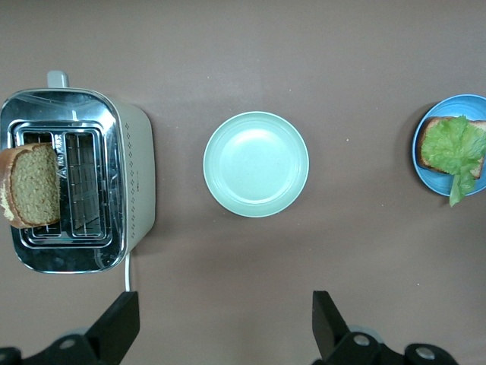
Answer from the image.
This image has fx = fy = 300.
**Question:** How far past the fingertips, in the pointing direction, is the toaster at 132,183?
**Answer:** 26.4 cm

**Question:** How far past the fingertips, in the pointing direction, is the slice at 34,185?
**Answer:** 20.5 cm

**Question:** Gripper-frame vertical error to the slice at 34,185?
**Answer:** Up 4.5 cm

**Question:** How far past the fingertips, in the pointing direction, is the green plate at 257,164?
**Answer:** 41.4 cm

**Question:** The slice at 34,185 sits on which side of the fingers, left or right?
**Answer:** Left

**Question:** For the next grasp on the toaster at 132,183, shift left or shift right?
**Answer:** Left

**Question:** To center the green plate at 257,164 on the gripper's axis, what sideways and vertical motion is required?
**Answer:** Right 3.2 cm / up 6.7 cm

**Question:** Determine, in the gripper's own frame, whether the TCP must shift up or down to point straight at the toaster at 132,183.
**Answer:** Up

